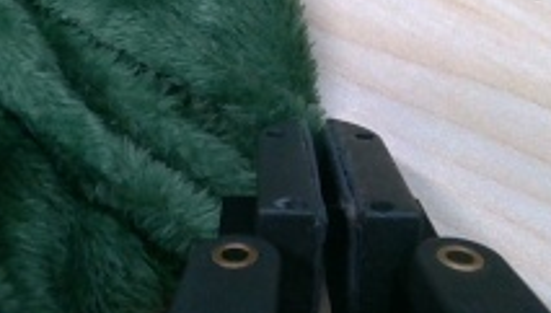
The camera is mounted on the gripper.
From the camera, how far is point 319,29? (Unit: inches) 5.3 in
What's the range from the camera to point 316,37? (Unit: inches) 5.3 in
Camera-to-point 376,223 range? (Unit: inches) 2.8 in
Depth to point 334,161, please. (Unit: inches) 3.4 in
Could you work out the distance between point 472,37 and point 334,161? (Unit: inches) 2.7 in
Relative to the camera, is point 275,190 nearer than point 472,37? yes
How far away from the viewer does point 378,195 sit? (Unit: inches) 3.0 in
